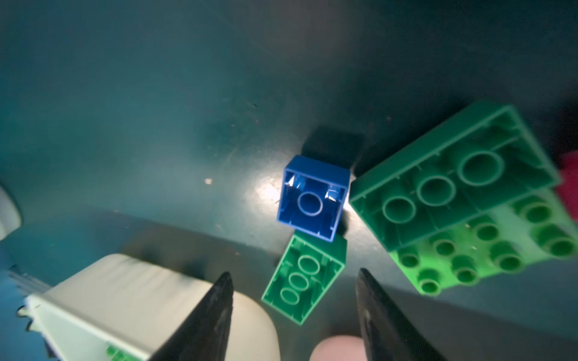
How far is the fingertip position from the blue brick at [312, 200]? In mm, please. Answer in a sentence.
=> The distance separating the blue brick at [312, 200] from the fingertips is 38 mm.
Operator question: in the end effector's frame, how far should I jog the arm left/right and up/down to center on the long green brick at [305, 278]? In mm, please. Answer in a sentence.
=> In the gripper's frame, pointing the fingers straight at the long green brick at [305, 278] calls for a shift of 10 mm to the right and 24 mm down.
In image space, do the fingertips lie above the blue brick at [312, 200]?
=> No.
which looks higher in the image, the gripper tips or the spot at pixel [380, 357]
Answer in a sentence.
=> The gripper tips are higher in the image.
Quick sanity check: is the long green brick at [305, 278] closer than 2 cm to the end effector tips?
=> no
